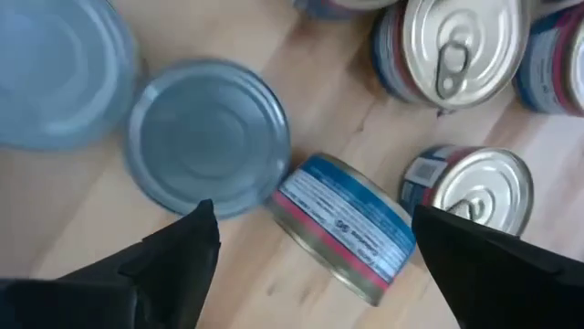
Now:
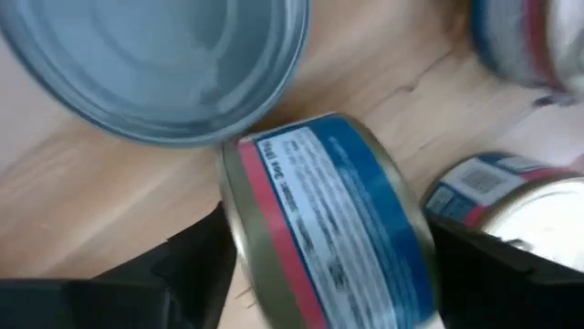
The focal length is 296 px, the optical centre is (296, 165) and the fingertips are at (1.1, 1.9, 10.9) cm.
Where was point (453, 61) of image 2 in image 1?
[380, 103]
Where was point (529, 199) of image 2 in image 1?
[454, 175]
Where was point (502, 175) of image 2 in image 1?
[436, 163]
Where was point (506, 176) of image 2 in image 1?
[438, 164]
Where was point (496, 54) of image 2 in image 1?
[402, 94]
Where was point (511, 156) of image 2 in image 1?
[441, 148]
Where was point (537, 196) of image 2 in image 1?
[456, 171]
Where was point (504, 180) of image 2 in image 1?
[437, 167]
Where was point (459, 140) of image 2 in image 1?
[405, 148]
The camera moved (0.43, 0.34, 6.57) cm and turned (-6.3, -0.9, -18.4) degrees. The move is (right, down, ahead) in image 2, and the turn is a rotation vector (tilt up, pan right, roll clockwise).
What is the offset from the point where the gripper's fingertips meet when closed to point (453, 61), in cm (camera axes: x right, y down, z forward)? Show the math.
Match in image 1: (380, 103)
Lens distortion: small
With the camera's turn undone = (380, 103) rotated by (6.3, 0.9, 18.4) degrees = (408, 100)
Disparity in x = 408 - 453 = -45 px
Pixels from centre = 408 - 296 = 112 px
Depth = (focal length * move right - pixels from centre * move ahead) / disparity = (296 * 0.43 - 112 * 6.57) / (-45) = (127.28 - 735.84) / (-45) = -608.56 / (-45) = 13.5 cm
Right of the camera = (x - centre x) * depth / focal length = (453 - 296) * 13.5 / 296 = 7.2 cm
Down from the camera = (y - centre y) * depth / focal length = (61 - 165) * 13.5 / 296 = -4.7 cm
Offset = (right, down, depth) - fingertips = (7.2, -4.7, 13.5) - (1.1, 1.9, 10.9) = (6.1, -6.6, 2.6) cm
Between the fingers? no
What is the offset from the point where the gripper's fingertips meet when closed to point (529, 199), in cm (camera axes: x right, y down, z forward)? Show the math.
Match in image 1: (454, 175)
Lens distortion: small
With the camera's turn undone = (454, 175) rotated by (6.3, 0.9, 18.4) degrees = (453, 193)
Disparity in x = 453 - 529 = -76 px
Pixels from centre = 453 - 296 = 157 px
Depth = (focal length * move right - pixels from centre * move ahead) / disparity = (296 * 0.43 - 157 * 6.57) / (-76) = (127.28 - 1031.49) / (-76) = -904.21 / (-76) = 11.9 cm
Right of the camera = (x - centre x) * depth / focal length = (529 - 296) * 11.9 / 296 = 9.4 cm
Down from the camera = (y - centre y) * depth / focal length = (199 - 165) * 11.9 / 296 = 1.4 cm
Offset = (right, down, depth) - fingertips = (9.4, 1.4, 11.9) - (1.1, 1.9, 10.9) = (8.3, -0.5, 1.0) cm
Between the fingers? no
